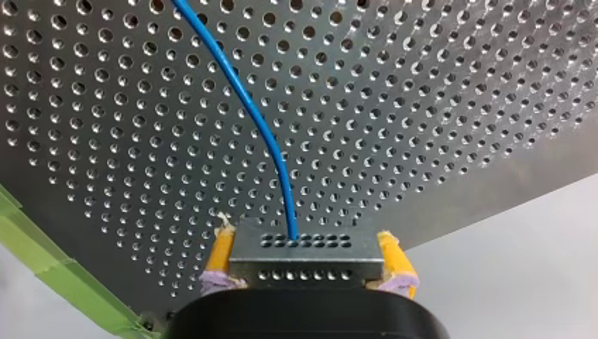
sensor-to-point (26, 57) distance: 28.0 cm
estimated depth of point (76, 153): 32.9 cm
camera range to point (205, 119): 32.2 cm
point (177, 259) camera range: 39.8 cm
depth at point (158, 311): 43.7 cm
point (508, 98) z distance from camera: 34.1 cm
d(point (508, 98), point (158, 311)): 38.3 cm
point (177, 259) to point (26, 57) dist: 20.5 cm
